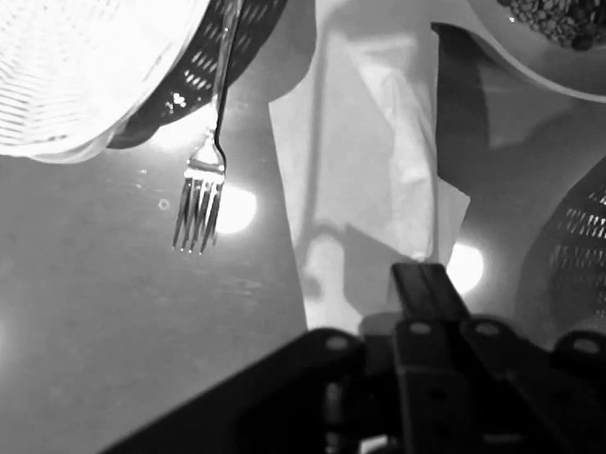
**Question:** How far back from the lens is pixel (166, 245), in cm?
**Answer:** Roughly 40.1 cm

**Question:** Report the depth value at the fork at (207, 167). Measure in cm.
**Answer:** Roughly 38.6 cm

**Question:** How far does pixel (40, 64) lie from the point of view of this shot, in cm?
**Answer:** Roughly 31.5 cm

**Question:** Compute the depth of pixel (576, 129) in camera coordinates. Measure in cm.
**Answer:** Roughly 37.8 cm

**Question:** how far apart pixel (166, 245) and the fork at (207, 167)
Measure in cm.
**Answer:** Roughly 6.1 cm

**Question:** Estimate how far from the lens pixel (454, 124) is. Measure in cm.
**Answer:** Roughly 38.0 cm

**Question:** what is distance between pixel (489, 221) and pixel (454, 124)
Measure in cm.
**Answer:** Roughly 6.9 cm

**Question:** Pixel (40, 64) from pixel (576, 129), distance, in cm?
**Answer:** Roughly 31.7 cm

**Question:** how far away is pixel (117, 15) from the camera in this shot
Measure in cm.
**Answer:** Roughly 31.0 cm

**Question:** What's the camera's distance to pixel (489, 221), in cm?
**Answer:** Roughly 39.5 cm

